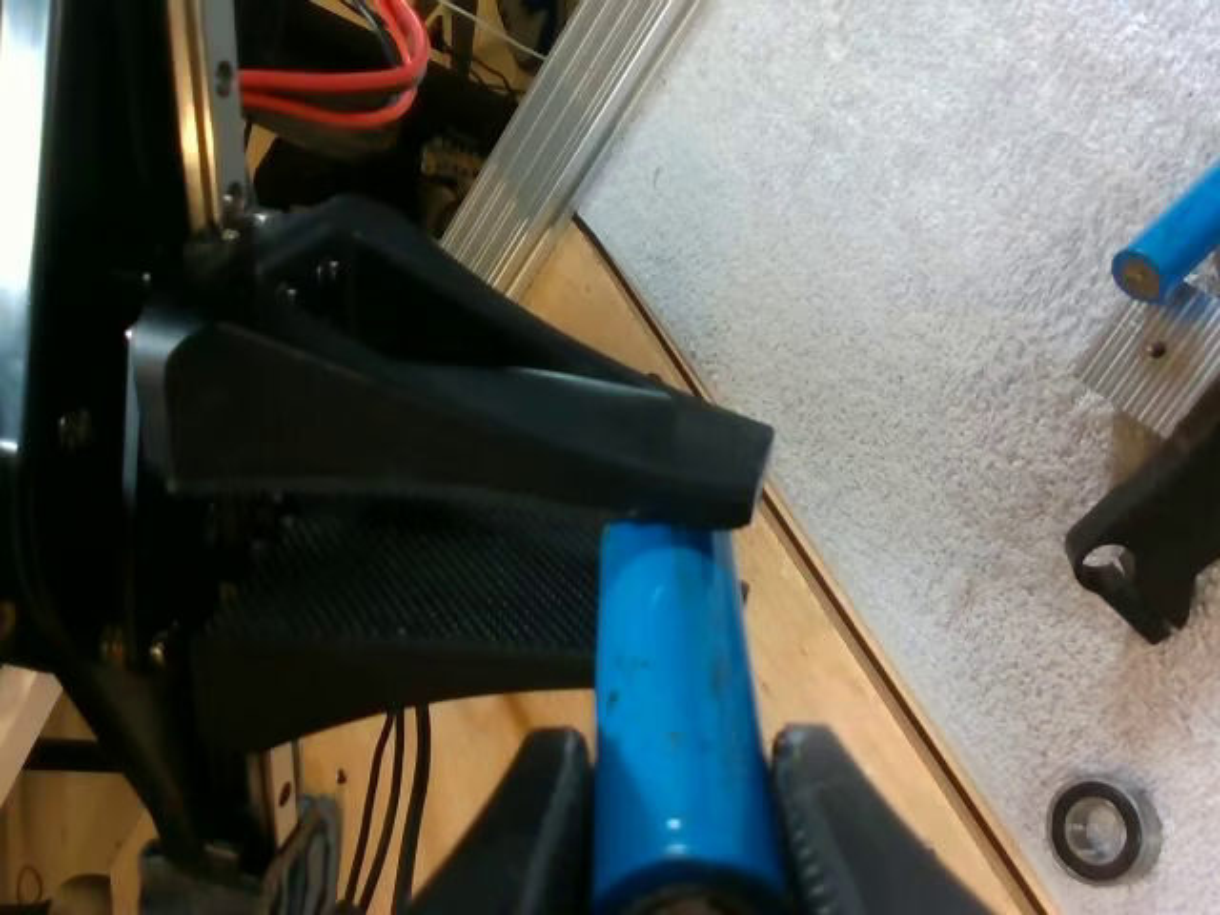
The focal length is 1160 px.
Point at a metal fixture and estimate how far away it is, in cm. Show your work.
Pixel: (1102, 824)
Edges: (1049, 831), (1159, 831)
Size in the image = 1159 - 1049 = 110 px
True size ~ 3.3 cm
Distance from the camera = focal length * true size / size in the image = 1160 * 3.3 / 110 = 34.8 cm
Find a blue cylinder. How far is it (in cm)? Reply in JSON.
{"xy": [683, 818], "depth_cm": 10.0}
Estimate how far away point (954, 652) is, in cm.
39.9
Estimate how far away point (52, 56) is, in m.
0.136
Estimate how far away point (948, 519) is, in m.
0.411
